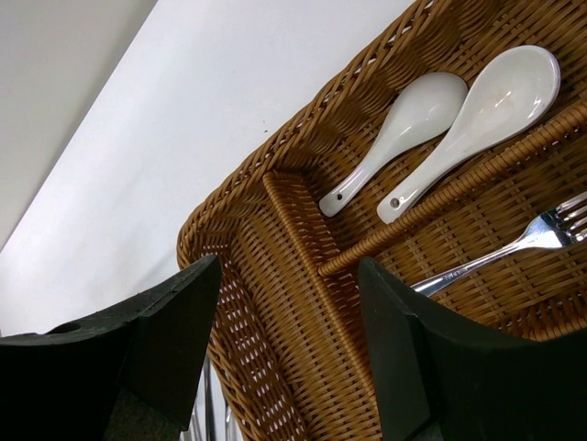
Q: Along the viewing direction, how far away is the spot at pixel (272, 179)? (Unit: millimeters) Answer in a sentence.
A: The range from the camera to the spot at pixel (272, 179) is 272 mm.
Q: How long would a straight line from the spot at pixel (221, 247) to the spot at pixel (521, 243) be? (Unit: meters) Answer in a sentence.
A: The direct distance between the spot at pixel (221, 247) and the spot at pixel (521, 243) works out to 0.251 m.
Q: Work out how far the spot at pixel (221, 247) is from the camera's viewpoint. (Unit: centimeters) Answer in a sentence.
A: From where the picture was taken, the spot at pixel (221, 247) is about 35.1 cm away.
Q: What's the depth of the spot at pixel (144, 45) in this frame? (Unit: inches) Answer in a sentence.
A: In camera coordinates, the spot at pixel (144, 45) has a depth of 18.0 in.
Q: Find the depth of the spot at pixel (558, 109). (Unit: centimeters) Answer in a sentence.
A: Measured from the camera, the spot at pixel (558, 109) is 21.2 cm away.
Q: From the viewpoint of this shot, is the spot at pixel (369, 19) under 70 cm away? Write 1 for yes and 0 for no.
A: 1
